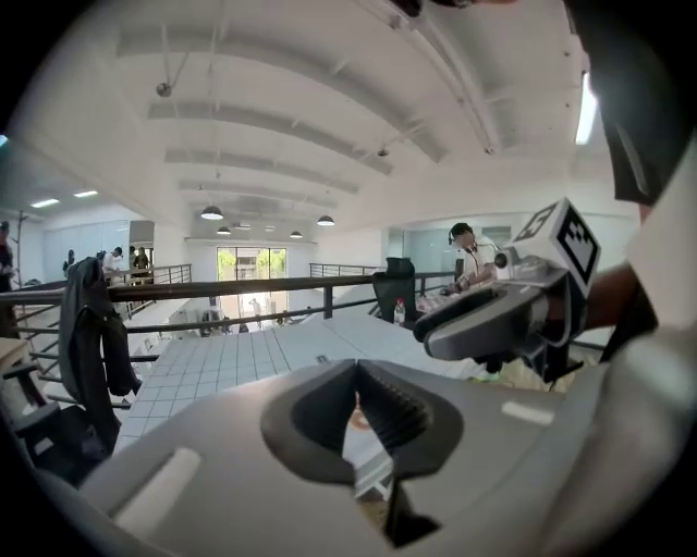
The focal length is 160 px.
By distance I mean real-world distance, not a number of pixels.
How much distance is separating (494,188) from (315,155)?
3.91 meters

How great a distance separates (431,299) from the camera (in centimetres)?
169.2

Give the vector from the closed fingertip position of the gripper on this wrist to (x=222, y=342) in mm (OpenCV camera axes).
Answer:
(-637, 257, 539)

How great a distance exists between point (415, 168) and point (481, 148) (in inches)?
64.34

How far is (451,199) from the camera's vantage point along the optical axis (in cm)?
306.2

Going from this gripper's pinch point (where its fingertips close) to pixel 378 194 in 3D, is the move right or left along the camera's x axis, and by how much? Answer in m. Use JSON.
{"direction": "right", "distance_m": 0.752}

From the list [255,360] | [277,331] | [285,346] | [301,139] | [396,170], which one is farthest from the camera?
[396,170]

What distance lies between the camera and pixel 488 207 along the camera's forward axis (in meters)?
2.54

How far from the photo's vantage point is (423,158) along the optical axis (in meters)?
3.15

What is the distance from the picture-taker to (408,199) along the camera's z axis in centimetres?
381.5

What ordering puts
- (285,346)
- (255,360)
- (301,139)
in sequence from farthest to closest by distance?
(301,139) > (285,346) > (255,360)

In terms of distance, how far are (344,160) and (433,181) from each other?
218.2 centimetres

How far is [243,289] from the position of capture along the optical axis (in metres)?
0.89

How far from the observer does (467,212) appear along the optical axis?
2.86 m

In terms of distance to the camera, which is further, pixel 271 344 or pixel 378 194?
pixel 378 194

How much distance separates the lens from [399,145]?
2.82 metres

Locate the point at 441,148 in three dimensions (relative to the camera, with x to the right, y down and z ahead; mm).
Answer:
(1877, -2749, 2680)

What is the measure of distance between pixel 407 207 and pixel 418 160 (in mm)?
1184

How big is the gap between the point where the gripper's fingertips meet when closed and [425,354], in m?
0.69

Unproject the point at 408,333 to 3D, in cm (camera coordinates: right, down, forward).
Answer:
(32.1, 31.3, 88.2)

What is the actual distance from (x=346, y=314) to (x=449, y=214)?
3.36m

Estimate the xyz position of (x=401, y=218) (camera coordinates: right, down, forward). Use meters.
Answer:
(1.274, -1.579, 4.057)

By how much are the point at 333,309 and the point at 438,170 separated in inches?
154.59

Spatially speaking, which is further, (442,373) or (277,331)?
(277,331)

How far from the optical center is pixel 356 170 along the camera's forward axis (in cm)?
397.2

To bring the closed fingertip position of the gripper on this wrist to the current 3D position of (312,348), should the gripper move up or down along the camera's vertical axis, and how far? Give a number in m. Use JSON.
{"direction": "down", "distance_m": 0.265}
